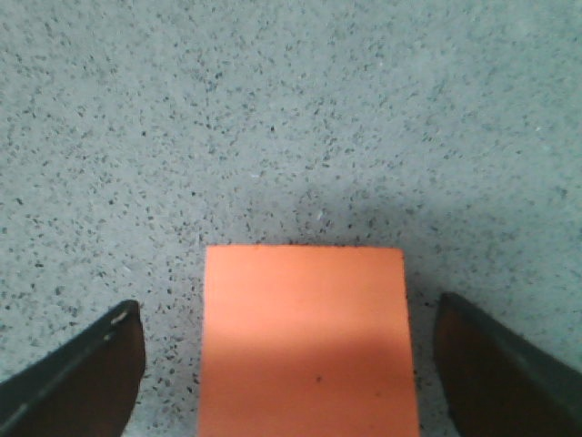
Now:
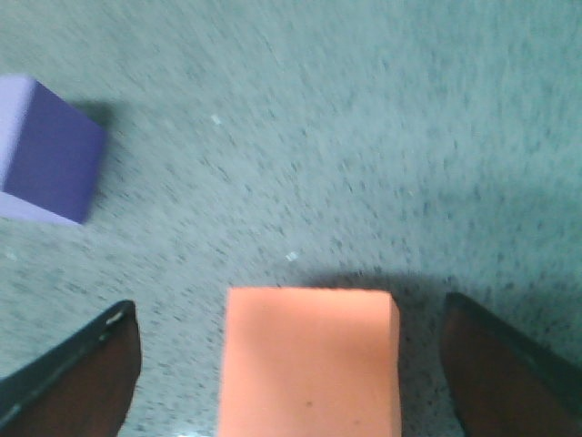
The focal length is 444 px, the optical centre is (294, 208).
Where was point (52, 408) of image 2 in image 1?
on the gripper
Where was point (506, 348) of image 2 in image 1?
on the gripper
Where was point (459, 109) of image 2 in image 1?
out of view
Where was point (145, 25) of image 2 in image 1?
out of view
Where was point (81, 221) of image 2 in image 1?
out of view
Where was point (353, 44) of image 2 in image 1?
out of view
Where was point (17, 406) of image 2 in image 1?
on the gripper
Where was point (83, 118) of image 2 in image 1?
out of view
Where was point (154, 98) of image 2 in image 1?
out of view
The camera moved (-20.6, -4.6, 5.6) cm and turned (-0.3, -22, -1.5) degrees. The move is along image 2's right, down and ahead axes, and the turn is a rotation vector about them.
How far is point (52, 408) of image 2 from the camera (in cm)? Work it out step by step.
In image 1: it moves with the camera, so can't triangulate
Depth by eye ≈ 7.5 cm
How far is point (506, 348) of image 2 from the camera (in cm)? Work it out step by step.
In image 1: it moves with the camera, so can't triangulate
Depth by eye ≈ 8.6 cm
